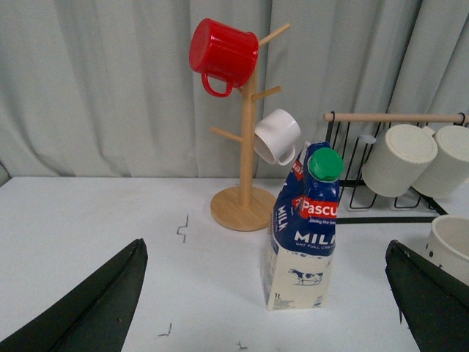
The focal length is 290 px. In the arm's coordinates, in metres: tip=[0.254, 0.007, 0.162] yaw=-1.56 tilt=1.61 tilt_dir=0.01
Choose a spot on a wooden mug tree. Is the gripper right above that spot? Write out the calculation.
Wooden mug tree: pixel (242, 208)
Going straight down, the gripper lands: below the image
Gap right in the image: about 0.013 m
Gap up in the image: about 0.359 m
Image right, in the arm's axes = (cos(yaw), sin(yaw)) = (cos(-1.56), sin(-1.56)) = (0.011, -1.000)
Image up, in the arm's axes = (-sin(yaw), cos(yaw)) = (1.000, 0.011)
Move = gap right * image right + gap up * image up = 0.013 * (0.011, -1.000) + 0.359 * (1.000, 0.011) = (0.359, -0.009) m
Target = tip + move = (0.254, 0.007) + (0.359, -0.009) = (0.613, -0.002) m
Distance to move = sqrt(0.359^2 + (-0.009)^2) = 0.359 m
Lined up (within 0.02 m)? 0.359 >= 0.02, so no
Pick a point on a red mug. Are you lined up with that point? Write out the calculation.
Red mug: pixel (223, 53)
Going straight down, the gripper lands: below the image
Gap right in the image: about -0.024 m
Gap up in the image: about 0.307 m
Image right, in the arm's axes = (cos(yaw), sin(yaw)) = (cos(-1.56), sin(-1.56)) = (0.011, -1.000)
Image up, in the arm's axes = (-sin(yaw), cos(yaw)) = (1.000, 0.011)
Move = gap right * image right + gap up * image up = -0.024 * (0.011, -1.000) + 0.307 * (1.000, 0.011) = (0.307, 0.027) m
Target = tip + move = (0.254, 0.007) + (0.307, 0.027) = (0.561, 0.034) m
Distance to move = sqrt(0.307^2 + 0.027^2) = 0.308 m
Lined up (within 0.02 m)? 0.308 >= 0.02, so no
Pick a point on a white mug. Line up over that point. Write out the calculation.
White mug: pixel (401, 155)
Going straight down, the gripper lands: below the image
Gap right in the image: about 0.232 m
Gap up in the image: about 0.304 m
Image right, in the arm's axes = (cos(yaw), sin(yaw)) = (cos(-1.56), sin(-1.56)) = (0.011, -1.000)
Image up, in the arm's axes = (-sin(yaw), cos(yaw)) = (1.000, 0.011)
Move = gap right * image right + gap up * image up = 0.232 * (0.011, -1.000) + 0.304 * (1.000, 0.011) = (0.307, -0.229) m
Target = tip + move = (0.254, 0.007) + (0.307, -0.229) = (0.561, -0.222) m
Distance to move = sqrt(0.307^2 + (-0.229)^2) = 0.383 m
Lined up already (within 0.02 m)? 0.383 >= 0.02, so no
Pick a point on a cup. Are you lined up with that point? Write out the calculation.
Cup: pixel (277, 132)
Going straight down, the gripper lands: below the image
Gap right in the image: about 0.062 m
Gap up in the image: about 0.367 m
Image right, in the arm's axes = (cos(yaw), sin(yaw)) = (cos(-1.56), sin(-1.56)) = (0.011, -1.000)
Image up, in the arm's axes = (-sin(yaw), cos(yaw)) = (1.000, 0.011)
Move = gap right * image right + gap up * image up = 0.062 * (0.011, -1.000) + 0.367 * (1.000, 0.011) = (0.368, -0.058) m
Target = tip + move = (0.254, 0.007) + (0.368, -0.058) = (0.622, -0.051) m
Distance to move = sqrt(0.368^2 + (-0.058)^2) = 0.373 m
Lined up (within 0.02 m)? 0.373 >= 0.02, so no
